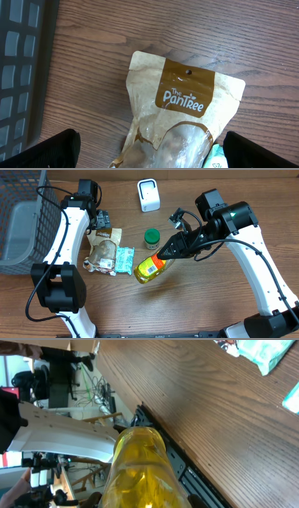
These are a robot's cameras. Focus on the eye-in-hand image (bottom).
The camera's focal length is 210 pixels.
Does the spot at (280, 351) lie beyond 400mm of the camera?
No
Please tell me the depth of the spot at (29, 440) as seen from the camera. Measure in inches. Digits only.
11.9
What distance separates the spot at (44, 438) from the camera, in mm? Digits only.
318
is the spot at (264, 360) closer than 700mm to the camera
Yes
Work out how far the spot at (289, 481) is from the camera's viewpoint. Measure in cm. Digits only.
31.2
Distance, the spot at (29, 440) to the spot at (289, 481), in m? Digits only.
0.396
